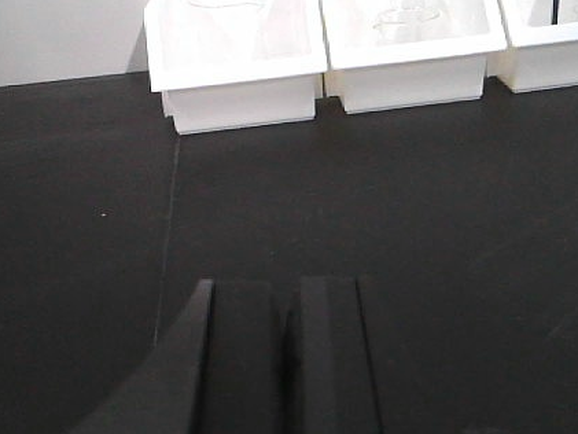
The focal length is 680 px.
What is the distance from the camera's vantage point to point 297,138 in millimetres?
597

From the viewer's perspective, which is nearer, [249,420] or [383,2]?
[249,420]

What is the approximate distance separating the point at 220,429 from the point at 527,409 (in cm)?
27.2

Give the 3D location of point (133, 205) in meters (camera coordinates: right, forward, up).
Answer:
(-0.119, 0.516, 0.009)

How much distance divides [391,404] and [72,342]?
0.333m

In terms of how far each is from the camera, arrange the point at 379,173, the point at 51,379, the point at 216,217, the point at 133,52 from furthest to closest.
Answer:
1. the point at 133,52
2. the point at 379,173
3. the point at 216,217
4. the point at 51,379

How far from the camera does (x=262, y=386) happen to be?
89 mm

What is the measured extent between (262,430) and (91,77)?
0.762 m

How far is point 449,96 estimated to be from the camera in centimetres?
63.0

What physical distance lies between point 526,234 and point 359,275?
11.5 cm

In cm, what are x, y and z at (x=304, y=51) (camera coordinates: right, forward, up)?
(1.4, 61.7, 15.4)

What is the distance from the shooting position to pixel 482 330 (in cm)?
36.7

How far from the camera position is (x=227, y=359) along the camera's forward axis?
0.094m

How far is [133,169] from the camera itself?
0.568m

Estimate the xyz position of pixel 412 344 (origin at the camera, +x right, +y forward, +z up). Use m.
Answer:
(0.065, 0.363, -0.066)

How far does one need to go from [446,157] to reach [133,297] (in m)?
0.271

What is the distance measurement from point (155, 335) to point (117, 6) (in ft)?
1.611

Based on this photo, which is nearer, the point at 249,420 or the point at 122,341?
the point at 249,420

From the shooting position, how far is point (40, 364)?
1.224 ft

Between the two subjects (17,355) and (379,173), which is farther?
(379,173)

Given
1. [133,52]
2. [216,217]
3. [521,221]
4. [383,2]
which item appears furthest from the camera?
[133,52]

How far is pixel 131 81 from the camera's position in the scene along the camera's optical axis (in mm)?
763

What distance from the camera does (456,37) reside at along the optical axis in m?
0.592
